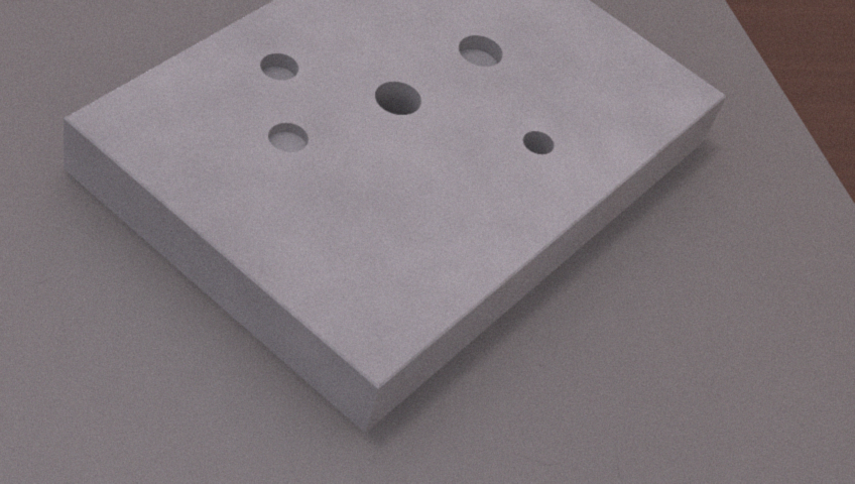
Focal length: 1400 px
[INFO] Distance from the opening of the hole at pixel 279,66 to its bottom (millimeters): 5
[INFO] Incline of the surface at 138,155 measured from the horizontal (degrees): 0
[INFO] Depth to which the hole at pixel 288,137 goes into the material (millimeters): 3
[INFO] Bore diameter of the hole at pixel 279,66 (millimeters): 10
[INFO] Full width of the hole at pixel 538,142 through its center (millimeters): 9
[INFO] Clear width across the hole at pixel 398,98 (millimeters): 13
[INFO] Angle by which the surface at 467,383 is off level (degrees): 0
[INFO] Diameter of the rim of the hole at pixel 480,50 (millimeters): 13
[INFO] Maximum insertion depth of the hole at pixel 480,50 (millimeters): 5
